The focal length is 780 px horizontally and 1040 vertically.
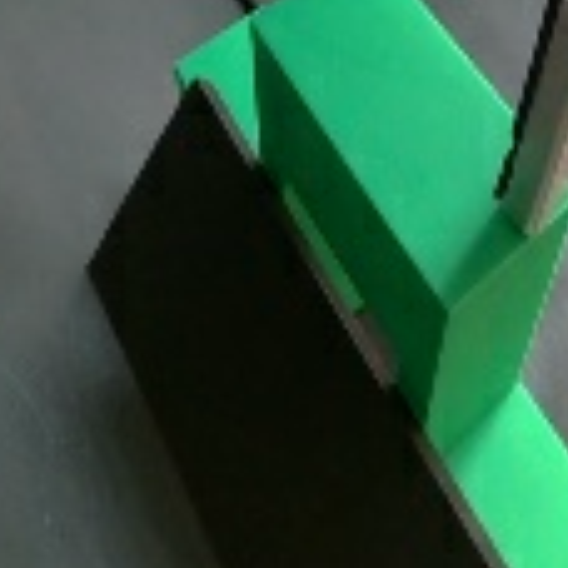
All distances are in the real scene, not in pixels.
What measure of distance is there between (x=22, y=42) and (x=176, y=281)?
10.7cm

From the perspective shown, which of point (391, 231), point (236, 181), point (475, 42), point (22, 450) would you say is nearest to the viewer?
point (391, 231)

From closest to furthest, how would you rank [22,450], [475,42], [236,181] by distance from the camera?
[22,450] → [236,181] → [475,42]

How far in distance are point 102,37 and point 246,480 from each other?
0.177 meters

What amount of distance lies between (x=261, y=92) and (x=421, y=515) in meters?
0.071

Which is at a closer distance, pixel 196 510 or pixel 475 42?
pixel 196 510

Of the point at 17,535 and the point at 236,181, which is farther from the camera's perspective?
the point at 236,181

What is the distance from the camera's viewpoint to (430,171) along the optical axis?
136mm

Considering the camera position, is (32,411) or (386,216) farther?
(32,411)

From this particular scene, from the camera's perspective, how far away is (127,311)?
0.195 metres

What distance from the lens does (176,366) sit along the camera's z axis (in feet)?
0.607

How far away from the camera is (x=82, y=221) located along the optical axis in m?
0.216

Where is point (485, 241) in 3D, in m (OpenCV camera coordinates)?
(0.034, -0.005, 0.130)

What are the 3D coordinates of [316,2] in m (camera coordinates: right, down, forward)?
(0.007, -0.042, 0.153)

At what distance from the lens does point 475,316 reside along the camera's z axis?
0.442 feet

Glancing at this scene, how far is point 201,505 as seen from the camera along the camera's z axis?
0.585 ft

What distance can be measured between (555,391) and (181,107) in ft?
0.821

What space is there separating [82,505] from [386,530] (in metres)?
0.059

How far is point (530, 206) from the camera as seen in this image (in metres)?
0.125

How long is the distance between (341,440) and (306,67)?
0.184ft

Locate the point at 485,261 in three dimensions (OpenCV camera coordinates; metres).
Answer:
(0.033, -0.003, 0.129)

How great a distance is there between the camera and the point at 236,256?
6.95 inches

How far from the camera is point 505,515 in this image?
0.168 meters
